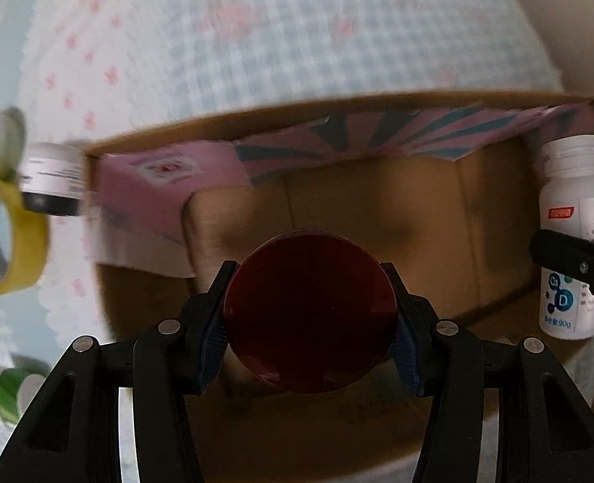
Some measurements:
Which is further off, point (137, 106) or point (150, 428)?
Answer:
point (137, 106)
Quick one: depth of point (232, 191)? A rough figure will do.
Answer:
200 mm
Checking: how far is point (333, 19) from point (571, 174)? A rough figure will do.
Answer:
214 mm
